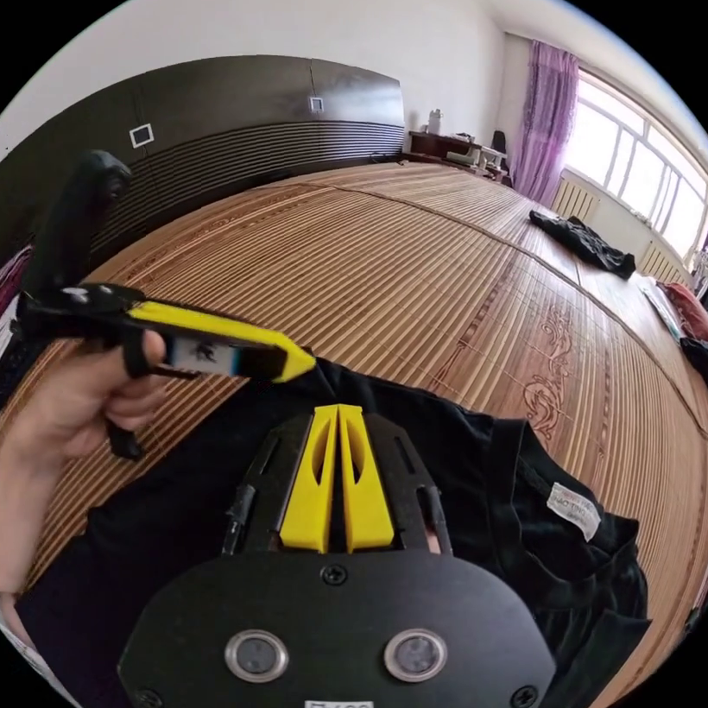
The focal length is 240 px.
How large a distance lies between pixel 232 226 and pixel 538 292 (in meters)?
0.776

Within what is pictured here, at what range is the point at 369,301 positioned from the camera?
0.381 meters

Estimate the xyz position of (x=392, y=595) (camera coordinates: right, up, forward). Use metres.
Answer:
(0.009, -0.050, 0.034)

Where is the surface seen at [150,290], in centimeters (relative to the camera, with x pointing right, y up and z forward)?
(-44.7, 15.5, 41.5)

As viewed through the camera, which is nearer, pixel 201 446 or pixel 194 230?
pixel 201 446

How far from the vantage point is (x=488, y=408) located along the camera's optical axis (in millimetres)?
270

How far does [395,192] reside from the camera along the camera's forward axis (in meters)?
0.785

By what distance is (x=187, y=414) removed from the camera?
0.253 metres

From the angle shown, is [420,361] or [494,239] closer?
[420,361]

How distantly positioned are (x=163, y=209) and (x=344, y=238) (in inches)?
40.39

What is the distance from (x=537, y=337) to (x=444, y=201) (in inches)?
25.95

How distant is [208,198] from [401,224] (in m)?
1.045

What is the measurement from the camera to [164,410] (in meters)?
0.253

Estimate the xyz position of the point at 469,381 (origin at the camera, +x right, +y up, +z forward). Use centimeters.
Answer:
(15.0, -3.2, 29.5)

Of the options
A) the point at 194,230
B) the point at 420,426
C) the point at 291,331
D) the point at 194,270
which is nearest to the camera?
the point at 420,426

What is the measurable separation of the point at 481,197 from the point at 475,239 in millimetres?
642

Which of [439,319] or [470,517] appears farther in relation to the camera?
[439,319]

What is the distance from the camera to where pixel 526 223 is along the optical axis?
2.501 ft

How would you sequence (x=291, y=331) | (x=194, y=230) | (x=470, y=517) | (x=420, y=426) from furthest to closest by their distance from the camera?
(x=194, y=230) > (x=291, y=331) > (x=420, y=426) > (x=470, y=517)

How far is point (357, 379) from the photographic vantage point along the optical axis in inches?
11.00

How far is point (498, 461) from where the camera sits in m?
0.213

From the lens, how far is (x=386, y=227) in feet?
1.828

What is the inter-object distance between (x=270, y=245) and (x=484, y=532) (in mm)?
611
